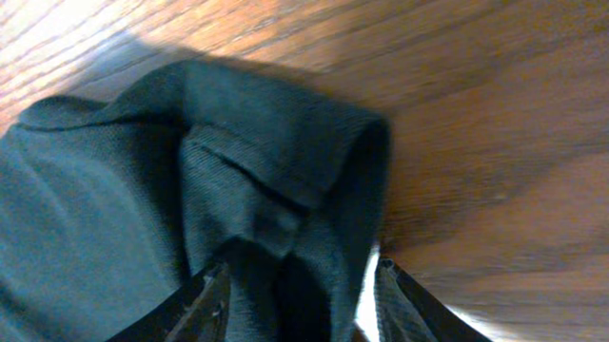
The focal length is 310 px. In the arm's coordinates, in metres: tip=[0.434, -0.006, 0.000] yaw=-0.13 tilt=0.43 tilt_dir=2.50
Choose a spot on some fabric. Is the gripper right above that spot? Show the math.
Fabric: at (223, 167)
Going straight down, the gripper lands at: (309, 270)
Error right in the picture ≈ -0.030 m
Error up in the picture ≈ 0.033 m
Picture right, in the arm's axes = (cos(yaw), sin(yaw)) = (cos(-0.13), sin(-0.13)) = (0.992, -0.130)
Picture up, in the arm's axes = (-sin(yaw), cos(yaw)) = (0.130, 0.992)
Move = error right × picture right + error up × picture up = -0.030 × (0.992, -0.130) + 0.033 × (0.130, 0.992) = (-0.025, 0.037) m
New position = tip + move = (0.434, -0.006) + (-0.025, 0.037) = (0.409, 0.031) m
Length of the move = √((-0.025)² + 0.037²) = 0.045 m
Lined up (within 0.02 m)? 0.045 ≥ 0.02, so no
